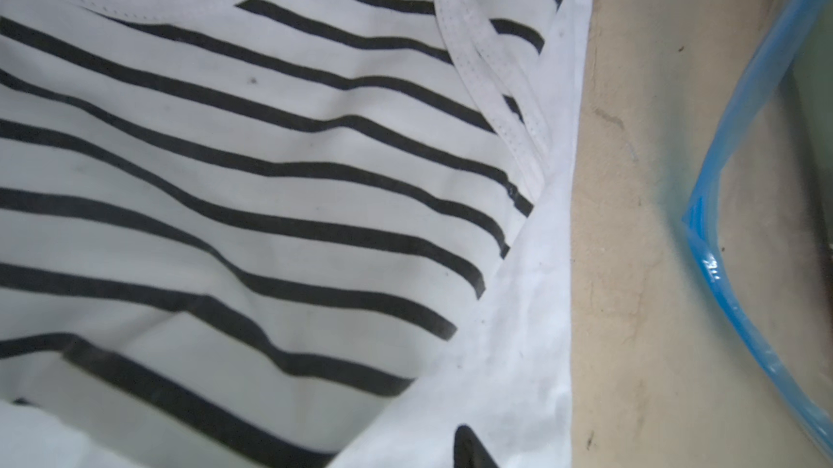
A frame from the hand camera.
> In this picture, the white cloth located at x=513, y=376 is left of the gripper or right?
right
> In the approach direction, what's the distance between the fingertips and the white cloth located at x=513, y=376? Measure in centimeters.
3.9 centimeters
